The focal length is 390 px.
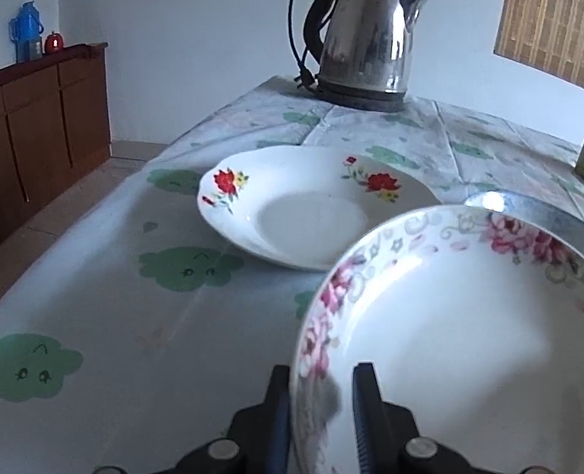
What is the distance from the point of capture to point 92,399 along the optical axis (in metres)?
0.149

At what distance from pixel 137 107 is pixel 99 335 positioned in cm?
228.7

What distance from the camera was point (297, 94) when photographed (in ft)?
2.108

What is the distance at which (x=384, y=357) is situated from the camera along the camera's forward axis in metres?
0.142

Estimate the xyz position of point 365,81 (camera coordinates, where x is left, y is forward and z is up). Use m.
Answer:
(-0.114, 0.585, 0.257)

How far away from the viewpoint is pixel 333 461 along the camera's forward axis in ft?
0.345

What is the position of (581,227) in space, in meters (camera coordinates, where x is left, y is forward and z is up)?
(-0.262, 0.280, 0.016)

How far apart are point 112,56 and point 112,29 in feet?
0.571

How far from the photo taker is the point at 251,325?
0.196 meters

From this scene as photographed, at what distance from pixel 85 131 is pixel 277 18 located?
1.259 metres

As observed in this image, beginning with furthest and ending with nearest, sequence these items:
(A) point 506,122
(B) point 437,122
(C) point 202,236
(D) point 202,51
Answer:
(D) point 202,51 > (A) point 506,122 > (B) point 437,122 > (C) point 202,236

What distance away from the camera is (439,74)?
5.407 feet

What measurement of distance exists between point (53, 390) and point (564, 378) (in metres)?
0.243

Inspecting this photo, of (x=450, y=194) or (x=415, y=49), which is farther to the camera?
(x=415, y=49)

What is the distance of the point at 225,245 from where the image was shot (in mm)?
253

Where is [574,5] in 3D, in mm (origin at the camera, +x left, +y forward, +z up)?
(-1337, 1255, 1212)

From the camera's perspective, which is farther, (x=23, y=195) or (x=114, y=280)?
(x=23, y=195)

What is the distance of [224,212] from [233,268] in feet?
0.131

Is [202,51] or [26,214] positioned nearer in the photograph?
[26,214]

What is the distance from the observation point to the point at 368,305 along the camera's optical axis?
0.149 metres

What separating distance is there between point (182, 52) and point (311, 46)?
5.069 feet

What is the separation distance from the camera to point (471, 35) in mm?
1506

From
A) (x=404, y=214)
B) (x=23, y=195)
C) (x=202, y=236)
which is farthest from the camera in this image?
(x=23, y=195)
